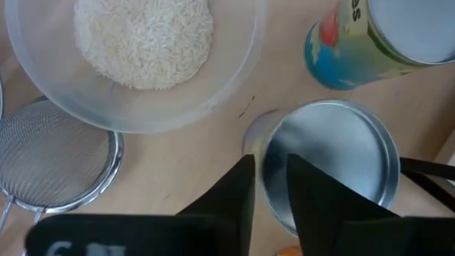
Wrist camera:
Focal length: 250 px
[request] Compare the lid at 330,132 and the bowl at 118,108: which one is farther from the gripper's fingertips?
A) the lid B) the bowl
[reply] B)
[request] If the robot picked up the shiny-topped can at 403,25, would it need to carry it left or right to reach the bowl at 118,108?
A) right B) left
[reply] B)
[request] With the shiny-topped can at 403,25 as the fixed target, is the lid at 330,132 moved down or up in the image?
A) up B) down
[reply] A)
